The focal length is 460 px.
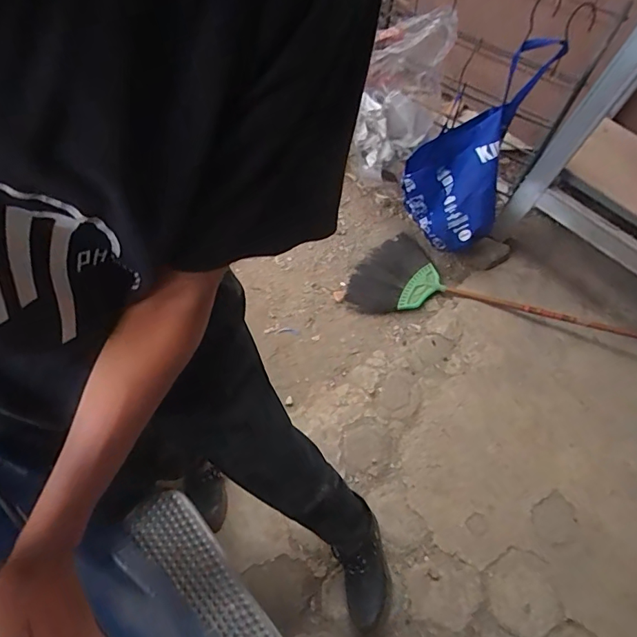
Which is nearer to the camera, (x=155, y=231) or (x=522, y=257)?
(x=155, y=231)

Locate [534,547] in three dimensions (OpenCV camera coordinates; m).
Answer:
(0.561, 0.595, 1.203)

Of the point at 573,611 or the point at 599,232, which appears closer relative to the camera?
the point at 573,611

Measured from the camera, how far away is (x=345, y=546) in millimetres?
1068

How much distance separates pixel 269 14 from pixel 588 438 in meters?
1.510

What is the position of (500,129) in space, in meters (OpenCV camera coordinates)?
(0.538, -0.558, 1.367)

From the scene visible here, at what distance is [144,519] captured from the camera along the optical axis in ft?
3.274

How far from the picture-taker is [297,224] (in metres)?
0.337

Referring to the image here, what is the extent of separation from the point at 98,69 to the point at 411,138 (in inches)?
57.84

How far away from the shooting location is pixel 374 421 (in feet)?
4.402

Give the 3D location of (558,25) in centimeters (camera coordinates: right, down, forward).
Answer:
(59.2, -72.3, 114.5)

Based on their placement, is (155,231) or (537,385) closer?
(155,231)

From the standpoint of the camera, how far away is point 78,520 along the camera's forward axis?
0.393 metres

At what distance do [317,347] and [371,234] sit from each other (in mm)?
528

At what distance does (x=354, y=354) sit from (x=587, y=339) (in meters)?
0.750

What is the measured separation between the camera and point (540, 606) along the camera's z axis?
112.9 cm

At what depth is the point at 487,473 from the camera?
1.295 meters

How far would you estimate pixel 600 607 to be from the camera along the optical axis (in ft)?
3.717

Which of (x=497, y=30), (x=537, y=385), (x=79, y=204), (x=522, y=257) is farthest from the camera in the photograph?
(x=522, y=257)

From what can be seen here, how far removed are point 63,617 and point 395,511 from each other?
991 millimetres

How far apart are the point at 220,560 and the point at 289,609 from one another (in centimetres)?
26.7

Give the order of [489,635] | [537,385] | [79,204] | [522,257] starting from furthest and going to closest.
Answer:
[522,257] → [537,385] → [489,635] → [79,204]

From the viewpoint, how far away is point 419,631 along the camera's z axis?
109.7 centimetres
